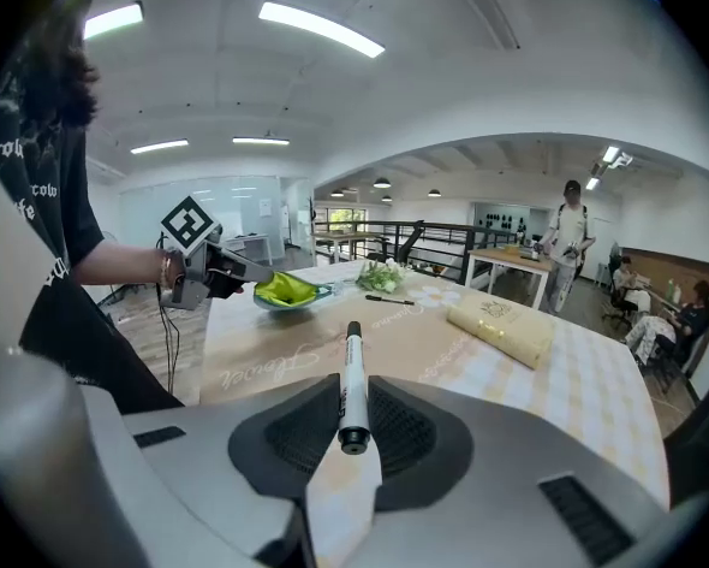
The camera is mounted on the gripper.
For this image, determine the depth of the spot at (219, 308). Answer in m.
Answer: 0.460 meters
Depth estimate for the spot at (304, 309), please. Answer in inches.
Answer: 18.5 inches
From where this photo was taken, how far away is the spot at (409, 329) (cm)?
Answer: 38.7 centimeters
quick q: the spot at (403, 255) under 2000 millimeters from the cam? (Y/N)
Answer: N
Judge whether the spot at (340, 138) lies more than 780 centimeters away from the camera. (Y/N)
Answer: N
